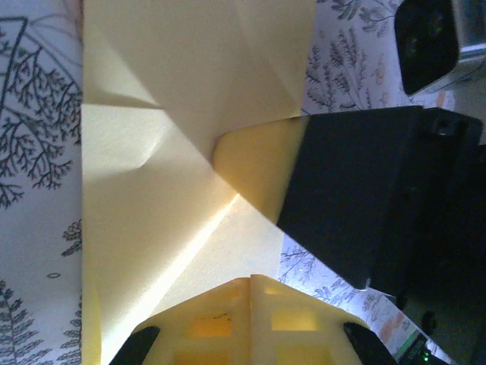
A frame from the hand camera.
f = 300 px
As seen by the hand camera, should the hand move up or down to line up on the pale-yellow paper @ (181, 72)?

up

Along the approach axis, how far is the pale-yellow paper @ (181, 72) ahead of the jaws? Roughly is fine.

39 mm

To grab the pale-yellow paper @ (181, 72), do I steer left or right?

left

